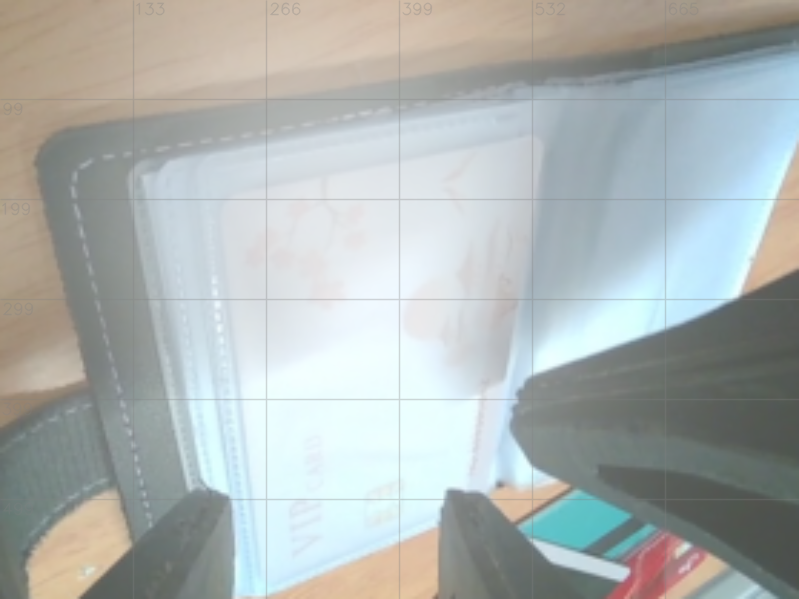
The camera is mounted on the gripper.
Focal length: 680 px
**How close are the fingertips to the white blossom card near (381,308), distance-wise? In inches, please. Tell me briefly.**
The distance separating the white blossom card near (381,308) from the fingertips is 1.4in.

